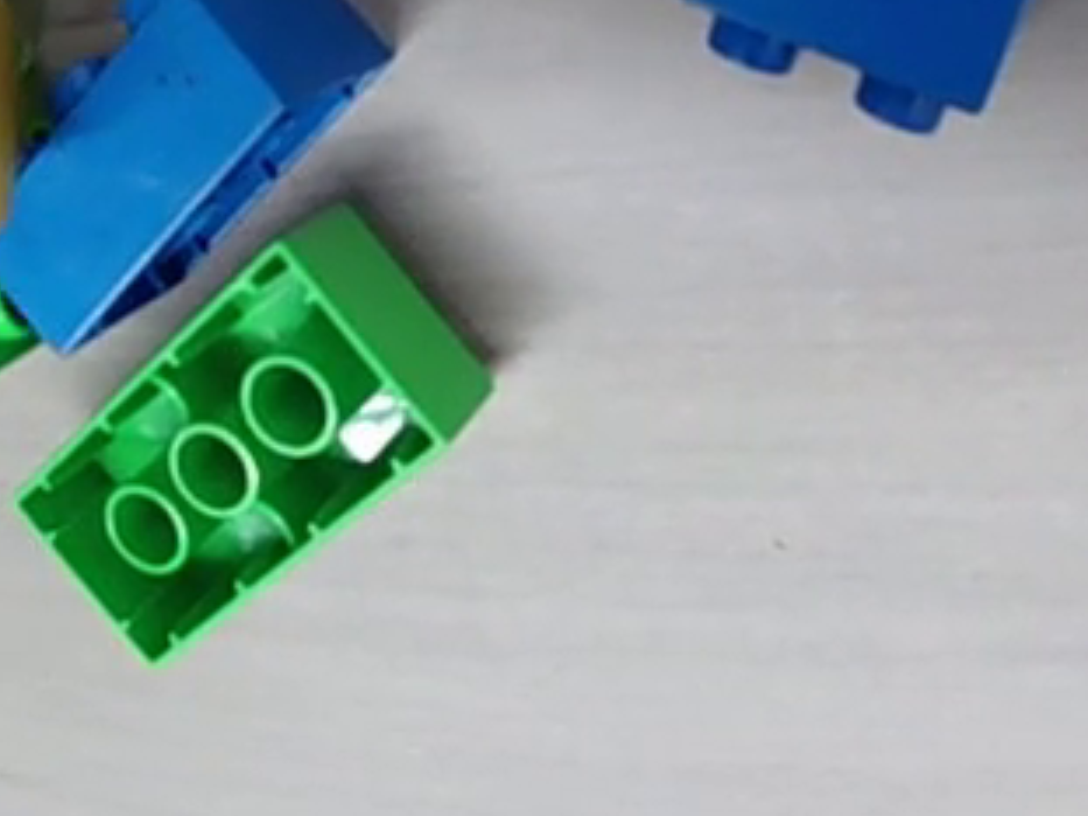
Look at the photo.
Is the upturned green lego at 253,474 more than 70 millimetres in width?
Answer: nope
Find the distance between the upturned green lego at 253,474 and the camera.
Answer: 17.7 centimetres
